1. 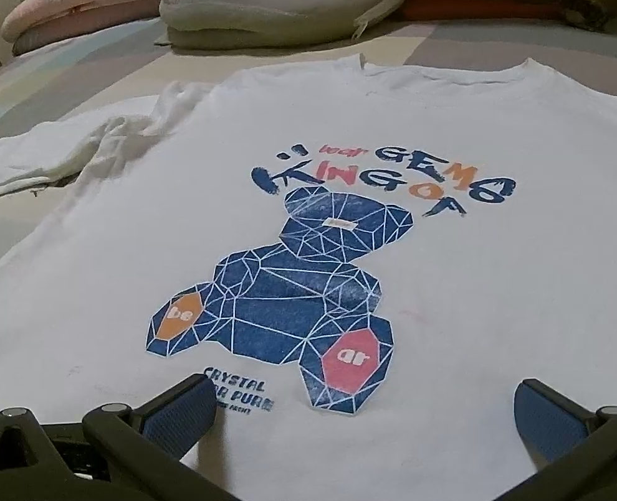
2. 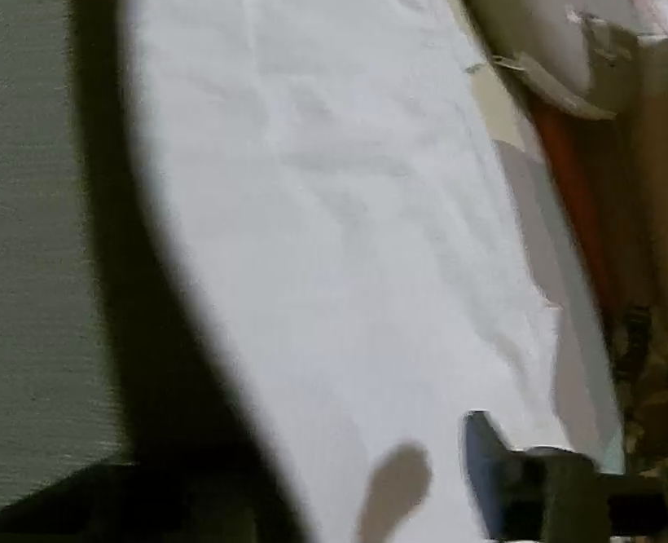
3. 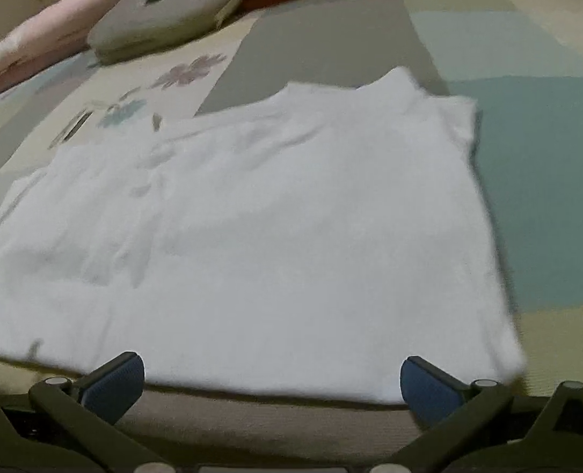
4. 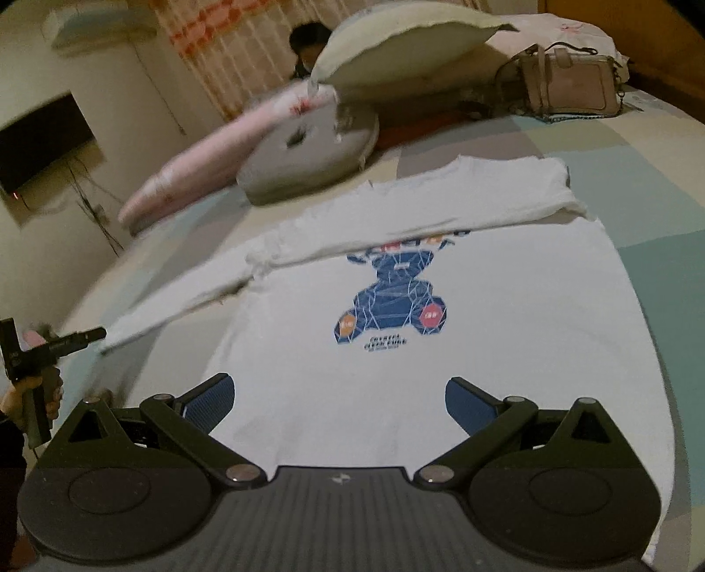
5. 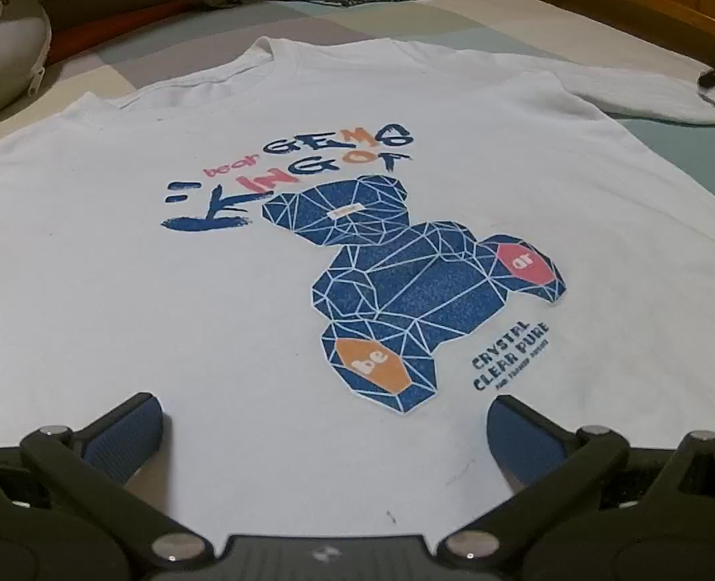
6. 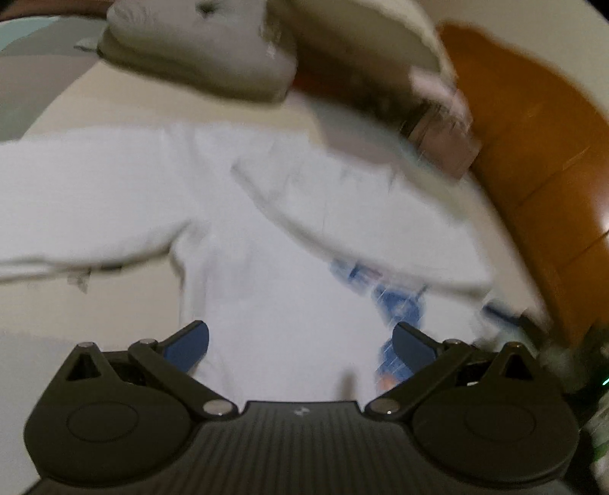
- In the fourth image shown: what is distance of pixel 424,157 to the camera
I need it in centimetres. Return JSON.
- {"result_cm": 52.3}
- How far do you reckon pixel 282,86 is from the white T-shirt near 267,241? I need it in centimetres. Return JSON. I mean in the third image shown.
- {"result_cm": 22.7}
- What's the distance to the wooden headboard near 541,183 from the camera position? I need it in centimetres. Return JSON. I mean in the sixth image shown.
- {"result_cm": 65.0}
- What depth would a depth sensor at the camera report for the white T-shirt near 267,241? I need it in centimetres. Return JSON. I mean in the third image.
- {"result_cm": 21.1}
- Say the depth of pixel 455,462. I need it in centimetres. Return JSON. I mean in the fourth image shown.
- {"result_cm": 6.1}
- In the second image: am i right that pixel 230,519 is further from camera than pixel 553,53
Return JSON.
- {"result": false}
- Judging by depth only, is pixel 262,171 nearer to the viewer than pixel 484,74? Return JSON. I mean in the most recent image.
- {"result": true}
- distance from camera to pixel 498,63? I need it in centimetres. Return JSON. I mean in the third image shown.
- {"result_cm": 32.8}
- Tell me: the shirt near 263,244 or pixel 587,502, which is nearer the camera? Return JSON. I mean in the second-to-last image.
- {"result": "pixel 587,502"}
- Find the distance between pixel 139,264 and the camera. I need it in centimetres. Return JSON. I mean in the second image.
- {"result_cm": 12.0}
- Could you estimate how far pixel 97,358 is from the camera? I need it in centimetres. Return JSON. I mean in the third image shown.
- {"result_cm": 19.2}
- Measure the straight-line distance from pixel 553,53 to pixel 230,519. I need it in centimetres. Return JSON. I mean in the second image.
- {"result_cm": 42.8}
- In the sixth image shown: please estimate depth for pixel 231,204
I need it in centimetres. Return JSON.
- {"result_cm": 21.2}
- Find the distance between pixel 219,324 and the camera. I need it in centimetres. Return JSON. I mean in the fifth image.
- {"result_cm": 17.0}
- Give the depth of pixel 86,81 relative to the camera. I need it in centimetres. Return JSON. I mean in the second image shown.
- {"result_cm": 11.7}
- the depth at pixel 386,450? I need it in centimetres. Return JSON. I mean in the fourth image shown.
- {"result_cm": 19.9}
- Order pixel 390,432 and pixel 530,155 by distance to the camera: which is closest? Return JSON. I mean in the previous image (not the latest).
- {"result": "pixel 390,432"}
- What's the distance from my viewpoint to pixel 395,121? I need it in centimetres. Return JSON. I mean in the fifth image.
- {"result_cm": 29.2}
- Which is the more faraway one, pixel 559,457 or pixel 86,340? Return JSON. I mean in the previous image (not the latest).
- {"result": "pixel 86,340"}
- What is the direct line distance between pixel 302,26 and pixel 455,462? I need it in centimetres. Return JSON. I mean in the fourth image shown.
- {"result_cm": 157.0}
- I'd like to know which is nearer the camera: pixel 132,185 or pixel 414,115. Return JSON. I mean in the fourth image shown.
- {"result": "pixel 414,115"}
